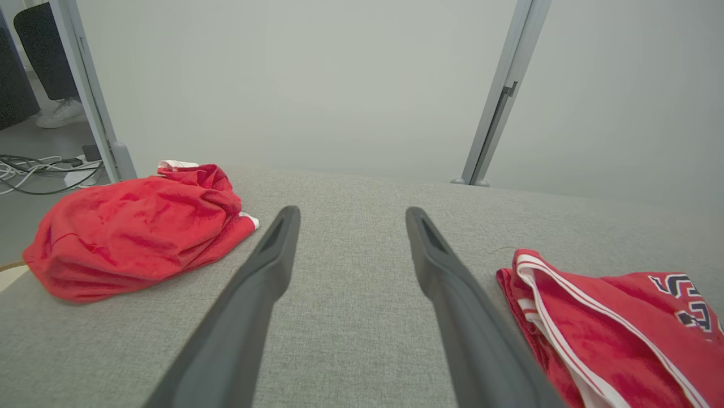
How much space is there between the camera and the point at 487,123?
694 mm

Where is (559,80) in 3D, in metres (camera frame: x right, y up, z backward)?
(0.461, 0.271, -0.632)

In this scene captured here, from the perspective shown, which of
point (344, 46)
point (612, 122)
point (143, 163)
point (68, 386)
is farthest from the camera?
point (143, 163)

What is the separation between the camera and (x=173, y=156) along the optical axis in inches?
30.88

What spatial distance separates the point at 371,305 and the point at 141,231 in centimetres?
20.1

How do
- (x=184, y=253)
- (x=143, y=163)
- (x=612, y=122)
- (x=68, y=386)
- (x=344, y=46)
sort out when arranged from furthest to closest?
(x=143, y=163) > (x=612, y=122) > (x=344, y=46) > (x=184, y=253) > (x=68, y=386)

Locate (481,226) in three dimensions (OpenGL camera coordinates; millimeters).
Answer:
(150, -37, -347)

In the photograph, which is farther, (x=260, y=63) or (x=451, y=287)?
(x=260, y=63)

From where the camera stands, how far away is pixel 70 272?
0.667ft

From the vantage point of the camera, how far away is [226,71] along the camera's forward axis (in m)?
0.65

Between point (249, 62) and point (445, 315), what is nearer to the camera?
point (445, 315)

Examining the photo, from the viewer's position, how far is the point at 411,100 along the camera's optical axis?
670mm

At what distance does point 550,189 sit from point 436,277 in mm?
872

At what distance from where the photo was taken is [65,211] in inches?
9.64

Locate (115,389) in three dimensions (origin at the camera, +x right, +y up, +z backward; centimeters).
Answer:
(-15.9, -12.4, -17.1)

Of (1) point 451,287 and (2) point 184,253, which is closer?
(1) point 451,287

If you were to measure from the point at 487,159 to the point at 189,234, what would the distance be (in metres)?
0.71

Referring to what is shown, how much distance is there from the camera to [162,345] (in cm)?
19.6

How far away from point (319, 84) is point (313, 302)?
55.9 centimetres

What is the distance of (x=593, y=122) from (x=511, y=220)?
0.53 meters

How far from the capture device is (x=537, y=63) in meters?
0.62

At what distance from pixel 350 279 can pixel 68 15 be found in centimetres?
92.6

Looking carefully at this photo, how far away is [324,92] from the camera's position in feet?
2.20
